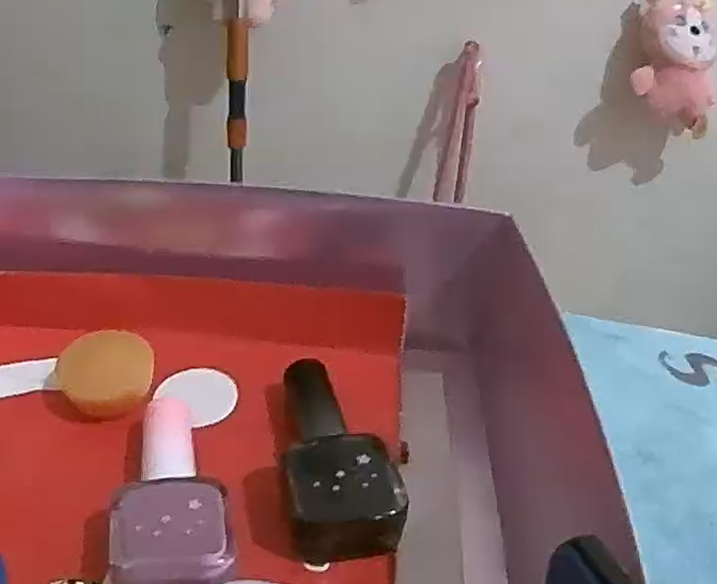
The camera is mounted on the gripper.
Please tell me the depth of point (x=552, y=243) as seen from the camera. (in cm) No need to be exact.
~125 cm.
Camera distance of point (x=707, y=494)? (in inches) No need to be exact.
~9 in.
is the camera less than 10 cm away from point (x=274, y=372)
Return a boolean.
False
